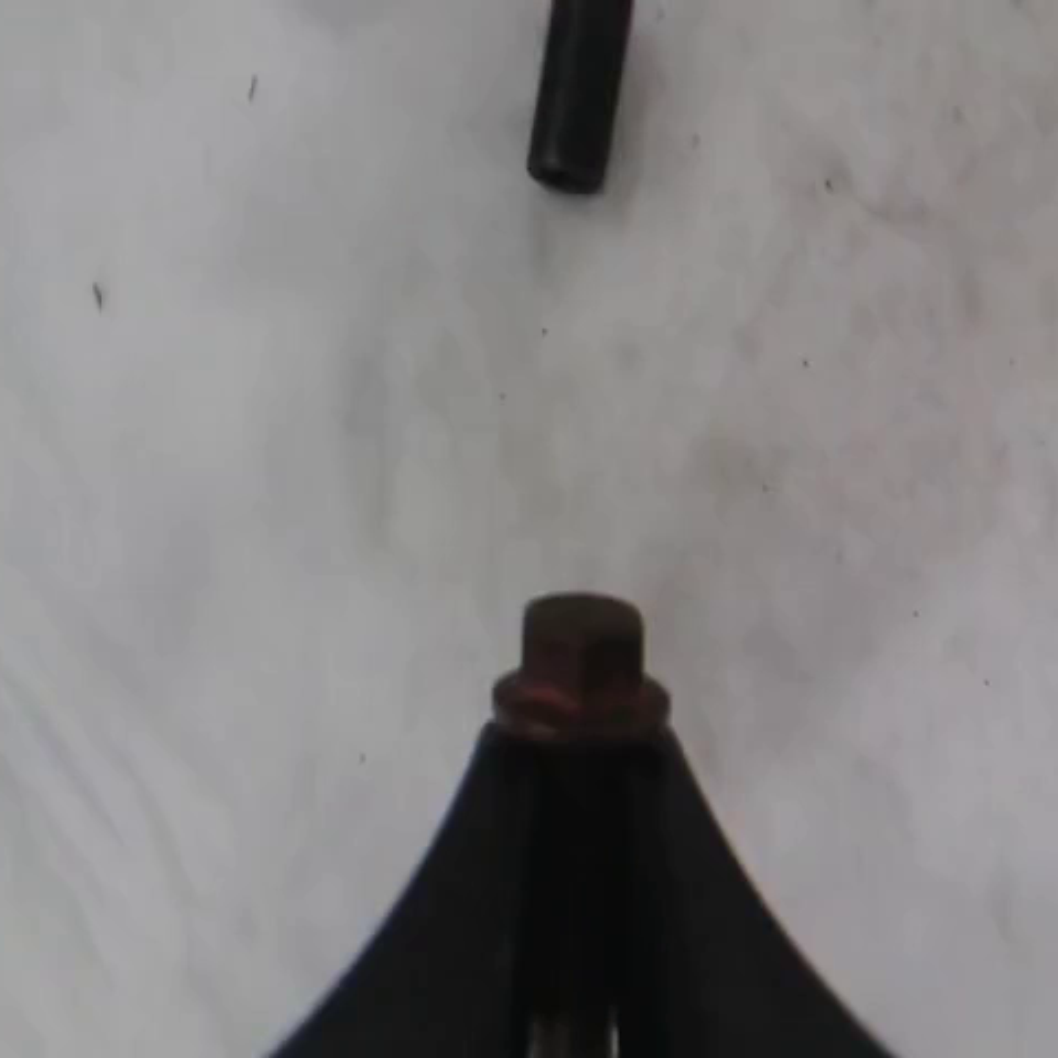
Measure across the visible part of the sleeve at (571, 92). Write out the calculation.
Actual span ~ 1.5 cm
Edges: (539, 87), (617, 100)
Span in pixels = sqrt((617 - 539)**2 + (100 - 87)**2) = 79 px
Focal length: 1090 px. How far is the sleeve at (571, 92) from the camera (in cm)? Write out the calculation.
Depth = focal length * actual span / span in pixels = 1090 * 1.5 / 79 = 20.7 cm
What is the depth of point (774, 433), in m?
0.22
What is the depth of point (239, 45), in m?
0.20
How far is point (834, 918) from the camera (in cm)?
23.3
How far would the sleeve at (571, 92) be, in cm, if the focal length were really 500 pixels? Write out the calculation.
Depth = focal length * actual span / span in pixels = 500 * 1.5 / 79 = 9.5 cm
